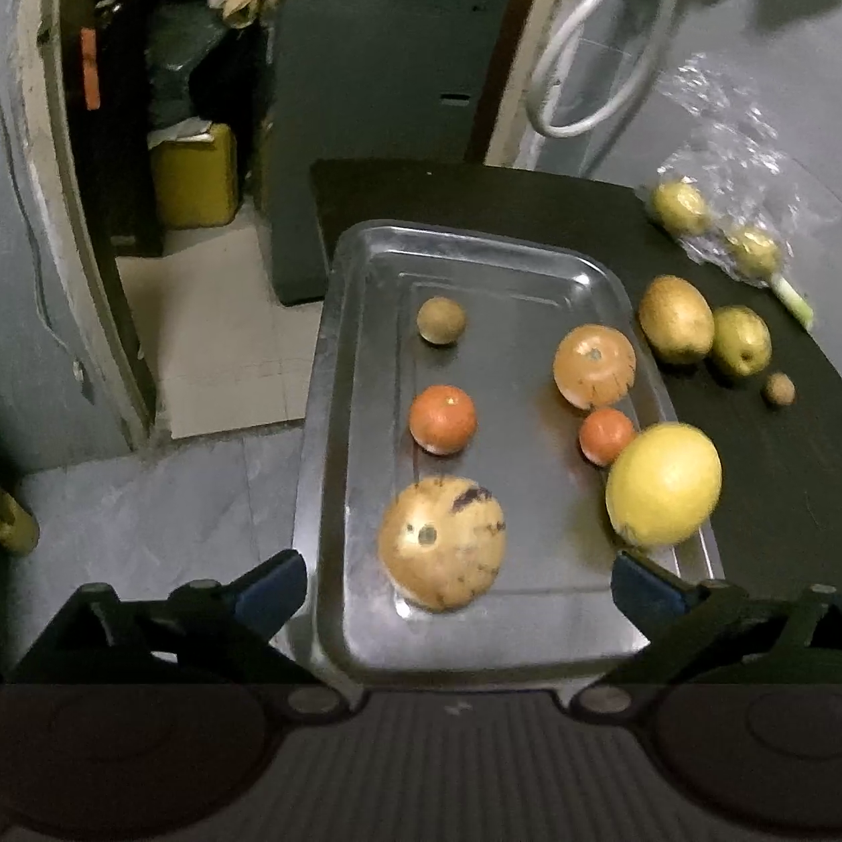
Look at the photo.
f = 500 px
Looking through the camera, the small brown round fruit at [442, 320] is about 27 centimeters away.
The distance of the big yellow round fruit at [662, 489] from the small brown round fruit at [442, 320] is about 15 centimeters.
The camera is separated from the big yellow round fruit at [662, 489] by 20 centimeters.
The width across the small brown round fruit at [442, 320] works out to 3 centimeters.
